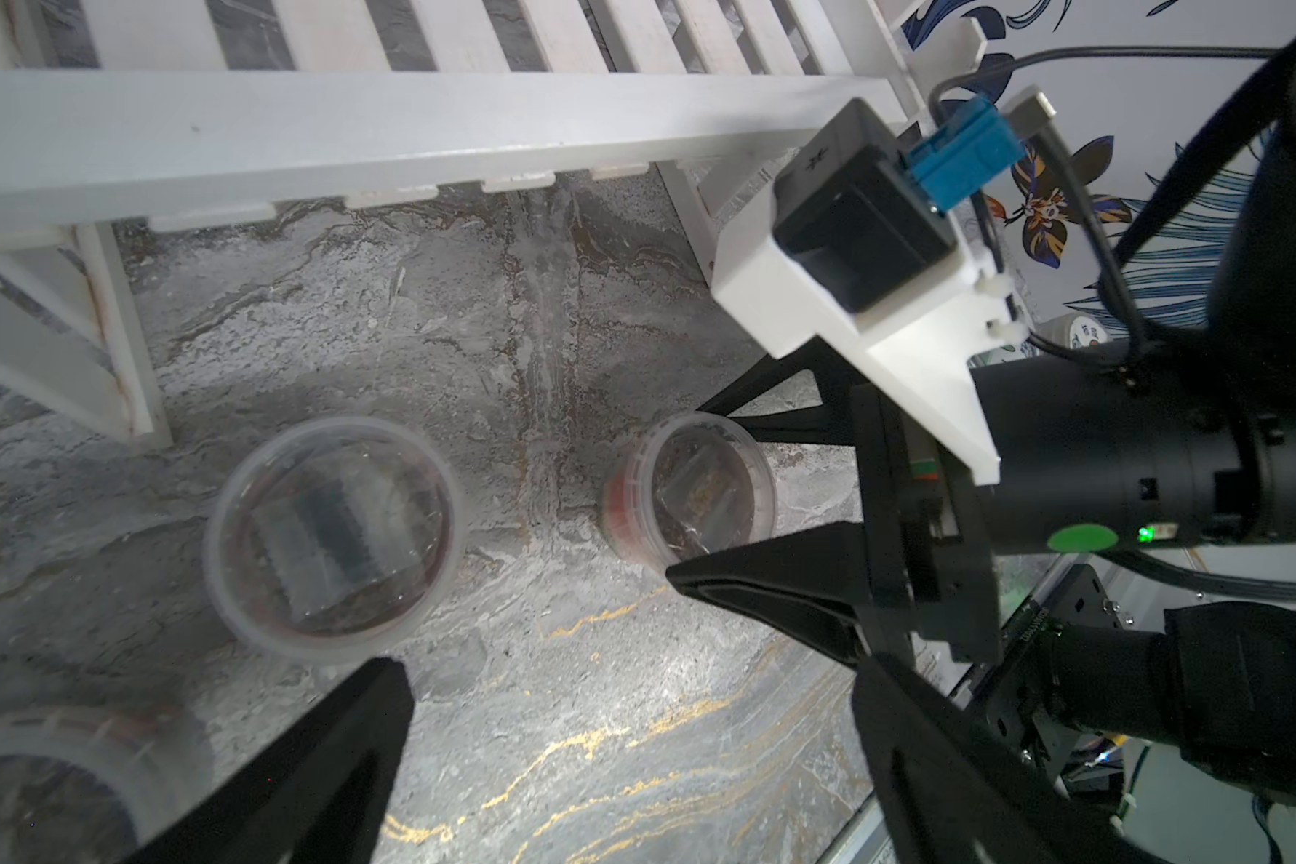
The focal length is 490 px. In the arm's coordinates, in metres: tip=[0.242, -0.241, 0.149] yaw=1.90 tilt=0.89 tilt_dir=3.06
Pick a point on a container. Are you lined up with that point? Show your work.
Container: at (335, 525)
Where the gripper would land, going straight down: (495, 629)
Error right in the picture ≈ -0.061 m
Error up in the picture ≈ 0.034 m
Picture right, in the arm's axes = (cos(yaw), sin(yaw)) = (cos(1.90), sin(1.90)) = (-0.323, 0.946)
Picture up, in the arm's axes = (-sin(yaw), cos(yaw)) = (-0.946, -0.323)
Move = error right · picture right + error up · picture up = -0.061 · (-0.323, 0.946) + 0.034 · (-0.946, -0.323) = (-0.012, -0.069) m
Target = tip + move = (0.242, -0.241) + (-0.012, -0.069) = (0.230, -0.310) m
Distance to move = √((-0.012)² + (-0.069)²) = 0.070 m
Lined up (within 0.02 m)? 0.070 ≥ 0.02, so no
